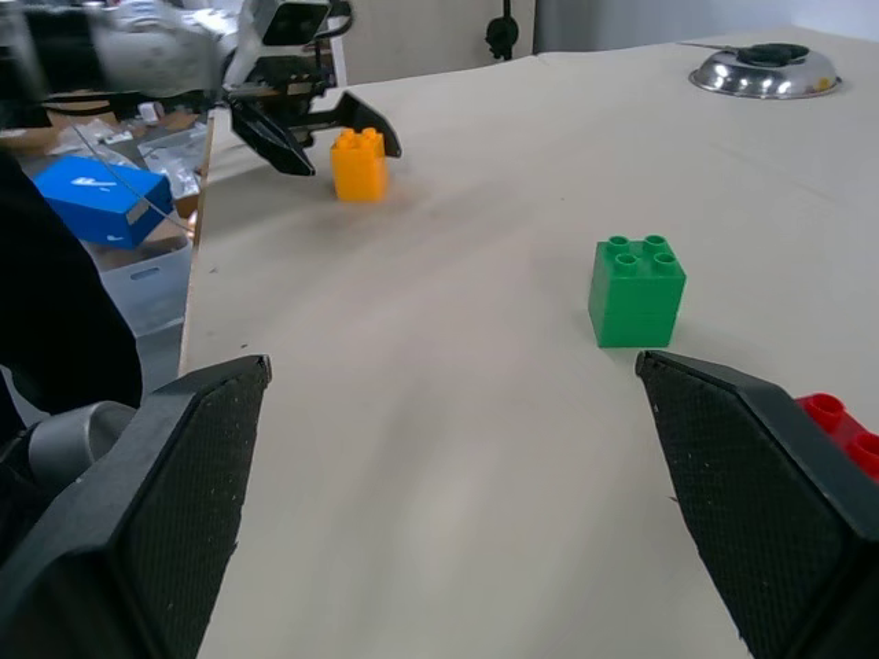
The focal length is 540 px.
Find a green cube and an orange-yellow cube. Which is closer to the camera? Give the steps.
Green cube: at (639, 278), depth ≈ 22.3 cm
Orange-yellow cube: at (359, 151), depth ≈ 35.7 cm
Compare the depths: 22.3 < 35.7
Answer: green cube
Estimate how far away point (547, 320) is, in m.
0.26
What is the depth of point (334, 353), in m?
0.25
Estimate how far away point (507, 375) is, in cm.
23.2
